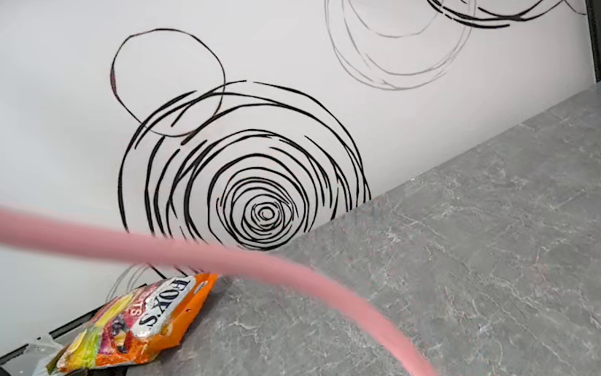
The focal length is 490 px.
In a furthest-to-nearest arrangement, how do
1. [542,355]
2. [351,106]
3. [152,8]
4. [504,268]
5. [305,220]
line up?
[305,220]
[351,106]
[152,8]
[504,268]
[542,355]

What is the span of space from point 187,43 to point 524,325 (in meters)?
0.487

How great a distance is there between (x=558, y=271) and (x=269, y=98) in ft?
1.377

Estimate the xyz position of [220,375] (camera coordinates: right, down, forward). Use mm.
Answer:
(-72, 170, 486)

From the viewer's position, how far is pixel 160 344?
55.3cm

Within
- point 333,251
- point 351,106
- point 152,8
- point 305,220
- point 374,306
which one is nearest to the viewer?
point 374,306

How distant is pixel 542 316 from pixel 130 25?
1.742ft

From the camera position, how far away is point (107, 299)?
0.734 meters

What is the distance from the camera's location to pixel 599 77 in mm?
679

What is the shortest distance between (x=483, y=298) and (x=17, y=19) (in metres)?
0.552

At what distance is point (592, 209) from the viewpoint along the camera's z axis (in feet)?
1.363

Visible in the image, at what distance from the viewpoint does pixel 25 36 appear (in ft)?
2.055

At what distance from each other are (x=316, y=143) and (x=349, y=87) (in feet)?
0.270

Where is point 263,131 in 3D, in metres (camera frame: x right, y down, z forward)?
(-0.040, -0.065, 0.679)

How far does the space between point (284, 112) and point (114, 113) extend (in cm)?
19.4

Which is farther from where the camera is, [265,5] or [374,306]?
[265,5]

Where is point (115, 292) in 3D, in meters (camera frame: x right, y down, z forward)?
(-0.237, 0.137, 0.731)

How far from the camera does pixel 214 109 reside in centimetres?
66.6

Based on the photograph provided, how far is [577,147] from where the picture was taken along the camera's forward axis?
0.515 meters

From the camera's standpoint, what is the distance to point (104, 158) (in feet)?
2.209

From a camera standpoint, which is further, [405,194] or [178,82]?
[178,82]

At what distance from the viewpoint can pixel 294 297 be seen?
538 mm
